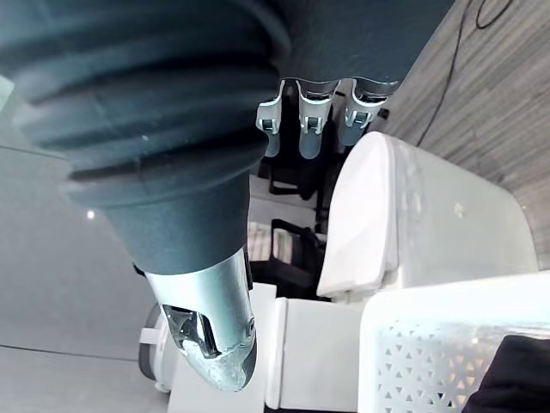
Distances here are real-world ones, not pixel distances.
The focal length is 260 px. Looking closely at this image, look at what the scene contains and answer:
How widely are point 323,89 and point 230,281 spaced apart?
0.108 metres

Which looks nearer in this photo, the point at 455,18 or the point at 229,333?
the point at 229,333

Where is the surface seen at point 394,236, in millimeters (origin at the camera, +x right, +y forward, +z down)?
(238, 494, 39)

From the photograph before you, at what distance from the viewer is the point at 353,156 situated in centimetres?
75.5

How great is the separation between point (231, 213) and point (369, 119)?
0.140 meters

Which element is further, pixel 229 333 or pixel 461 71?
pixel 461 71

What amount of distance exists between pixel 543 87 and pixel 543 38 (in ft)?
0.464

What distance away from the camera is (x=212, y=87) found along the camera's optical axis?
1.83 inches

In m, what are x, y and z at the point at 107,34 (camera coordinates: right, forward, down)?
(-0.024, 0.038, -0.027)

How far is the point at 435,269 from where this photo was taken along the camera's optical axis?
0.485 m

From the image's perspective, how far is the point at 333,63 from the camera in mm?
68

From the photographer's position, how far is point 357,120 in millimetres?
170

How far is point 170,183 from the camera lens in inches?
1.99

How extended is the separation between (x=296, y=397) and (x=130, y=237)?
1.348ft

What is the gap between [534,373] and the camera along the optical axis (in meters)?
0.121

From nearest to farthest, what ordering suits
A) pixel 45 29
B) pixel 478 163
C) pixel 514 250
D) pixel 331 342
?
pixel 45 29, pixel 331 342, pixel 514 250, pixel 478 163

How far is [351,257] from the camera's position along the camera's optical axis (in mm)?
614

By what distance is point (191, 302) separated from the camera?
70mm

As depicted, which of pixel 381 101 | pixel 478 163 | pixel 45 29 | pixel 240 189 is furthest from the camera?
pixel 478 163

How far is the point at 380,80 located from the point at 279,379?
410 mm

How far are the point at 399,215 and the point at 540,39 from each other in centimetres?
67.4

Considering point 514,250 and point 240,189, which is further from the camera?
point 514,250

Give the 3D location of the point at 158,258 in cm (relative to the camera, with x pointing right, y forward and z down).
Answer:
(-2.6, 6.2, 1.0)
